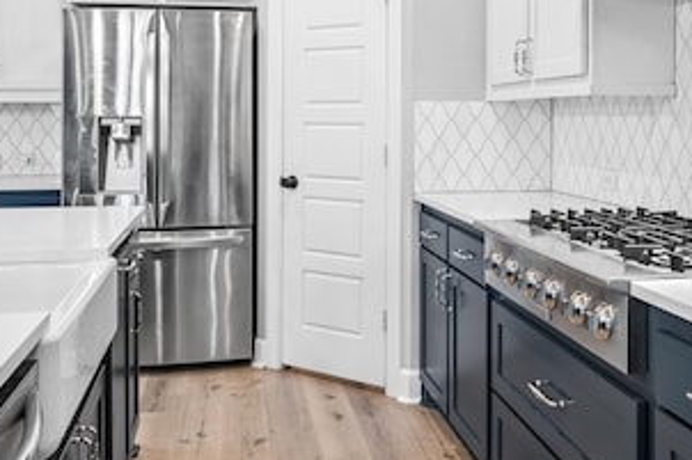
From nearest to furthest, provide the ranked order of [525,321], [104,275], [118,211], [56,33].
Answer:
[104,275], [525,321], [118,211], [56,33]

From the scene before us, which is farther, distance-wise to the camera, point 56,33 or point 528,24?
point 56,33

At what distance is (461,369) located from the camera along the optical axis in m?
3.08

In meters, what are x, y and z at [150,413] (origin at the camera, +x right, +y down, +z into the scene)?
(-0.80, 0.74, 3.69)

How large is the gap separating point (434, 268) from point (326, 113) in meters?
0.97

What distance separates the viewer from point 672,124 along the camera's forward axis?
2721 millimetres

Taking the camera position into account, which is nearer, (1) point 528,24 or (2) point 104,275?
(2) point 104,275

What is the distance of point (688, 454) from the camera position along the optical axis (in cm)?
155

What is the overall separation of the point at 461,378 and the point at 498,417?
421 mm

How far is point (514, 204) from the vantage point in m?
3.22

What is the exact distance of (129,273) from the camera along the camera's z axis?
2651 mm

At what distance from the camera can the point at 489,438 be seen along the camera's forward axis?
2770mm

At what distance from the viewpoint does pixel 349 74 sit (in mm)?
3848

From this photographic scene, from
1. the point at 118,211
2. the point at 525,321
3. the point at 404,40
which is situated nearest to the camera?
the point at 525,321

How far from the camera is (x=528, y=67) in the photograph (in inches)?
124

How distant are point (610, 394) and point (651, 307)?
26cm

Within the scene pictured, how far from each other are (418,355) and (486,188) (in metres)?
0.78

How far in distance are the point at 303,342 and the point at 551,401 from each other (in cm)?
212

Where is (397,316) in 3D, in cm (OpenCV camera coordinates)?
(22, 37, 377)

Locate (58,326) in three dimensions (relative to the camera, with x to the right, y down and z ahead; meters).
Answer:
(-0.47, 0.15, 1.44)

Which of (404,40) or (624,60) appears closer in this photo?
(624,60)

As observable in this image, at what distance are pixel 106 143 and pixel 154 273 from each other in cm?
66

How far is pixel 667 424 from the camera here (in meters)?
1.62
